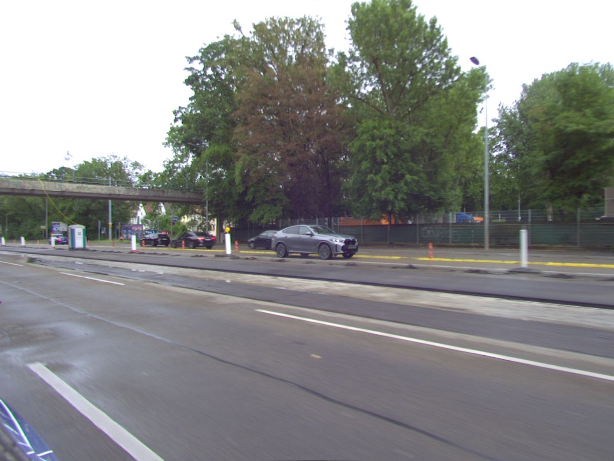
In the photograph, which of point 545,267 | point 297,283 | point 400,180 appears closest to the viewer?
point 297,283

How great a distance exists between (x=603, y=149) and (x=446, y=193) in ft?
32.4

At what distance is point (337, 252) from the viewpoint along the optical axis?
62.3 ft

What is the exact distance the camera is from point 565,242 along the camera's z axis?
21940 mm

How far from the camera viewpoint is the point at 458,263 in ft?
52.7

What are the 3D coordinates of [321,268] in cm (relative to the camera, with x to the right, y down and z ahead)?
(57, 144, 1495)

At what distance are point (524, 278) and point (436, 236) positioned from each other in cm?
1657

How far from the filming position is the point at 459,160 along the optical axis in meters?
30.5

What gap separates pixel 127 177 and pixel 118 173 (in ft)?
5.52

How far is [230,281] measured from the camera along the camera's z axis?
13247mm

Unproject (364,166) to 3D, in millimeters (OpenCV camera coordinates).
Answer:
(4104, -4407, 27206)

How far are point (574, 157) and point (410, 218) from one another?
38.6 feet

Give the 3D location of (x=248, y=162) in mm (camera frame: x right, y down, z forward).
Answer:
(-5400, -6070, 35287)

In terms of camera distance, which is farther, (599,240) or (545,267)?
(599,240)

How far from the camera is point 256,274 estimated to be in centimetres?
1410

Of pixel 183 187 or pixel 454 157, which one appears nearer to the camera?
pixel 454 157

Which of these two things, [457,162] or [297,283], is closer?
[297,283]

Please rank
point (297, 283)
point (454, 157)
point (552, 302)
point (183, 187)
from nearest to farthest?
point (552, 302), point (297, 283), point (454, 157), point (183, 187)

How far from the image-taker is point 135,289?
11510mm

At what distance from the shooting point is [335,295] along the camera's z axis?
9545 mm

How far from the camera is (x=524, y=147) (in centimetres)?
7125

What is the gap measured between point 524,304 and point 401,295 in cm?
258

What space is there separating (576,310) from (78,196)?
122 feet
